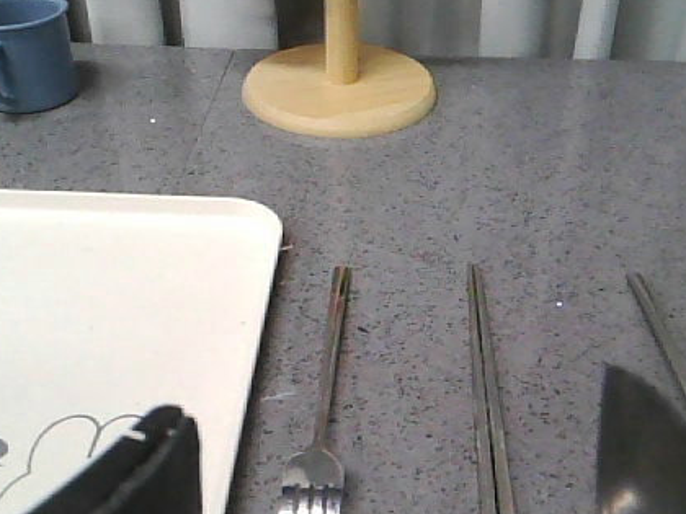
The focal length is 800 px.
camera-to-chopsticks seen at (489,420) distance ... 35.6 cm
camera-nearest of point (374,506) and the slim handle seen at (663,346) ... point (374,506)
distance camera to the fork seen at (324,420) ... 35.6 cm
point (539,286) distance to camera ... 43.1 cm
point (567,496) depth (from camera) ... 32.4 cm
d(the chopsticks seen at (489,420), the slim handle seen at (663,346)) ... 10.4 cm
lens-to-point (428,265) distance ... 44.7 cm
